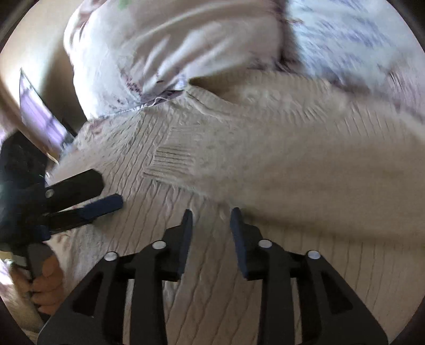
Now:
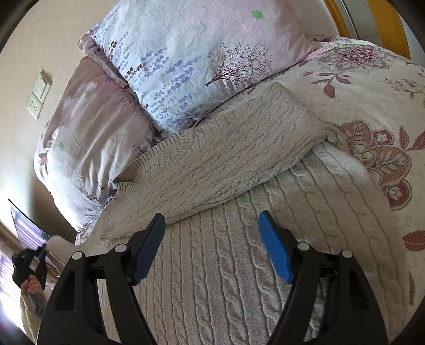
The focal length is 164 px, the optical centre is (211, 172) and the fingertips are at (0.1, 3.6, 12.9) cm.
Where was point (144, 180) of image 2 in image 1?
[242, 105]
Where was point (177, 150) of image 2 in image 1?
[318, 105]
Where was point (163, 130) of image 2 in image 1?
[298, 62]
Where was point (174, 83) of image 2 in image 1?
[353, 33]
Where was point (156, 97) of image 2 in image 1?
[321, 25]
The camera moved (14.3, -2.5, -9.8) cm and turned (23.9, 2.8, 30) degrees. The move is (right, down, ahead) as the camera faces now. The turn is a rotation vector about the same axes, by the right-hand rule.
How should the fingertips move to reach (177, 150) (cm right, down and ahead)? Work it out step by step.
Match in image 1: (318, 105)
Lens distortion: too large to triangulate
Estimated depth ≈ 29.1 cm
Right of the camera ≈ -6.3 cm
Down from the camera ≈ -4.0 cm
From the fingertips = (right, down, depth) − fingertips = (-6.3, -4.0, 29.1) − (0.1, 3.6, 12.9) = (-6.4, -7.6, 16.2) cm
Would closing now pinch that exact spot? no
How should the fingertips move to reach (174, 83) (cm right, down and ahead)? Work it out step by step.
Match in image 1: (353, 33)
Lens distortion: too large to triangulate
Estimated depth ≈ 26.6 cm
Right of the camera ≈ -7.0 cm
Down from the camera ≈ -16.6 cm
From the fingertips = (right, down, depth) − fingertips = (-7.0, -16.6, 26.6) − (0.1, 3.6, 12.9) = (-7.1, -20.2, 13.7) cm
Would closing now pinch that exact spot? no
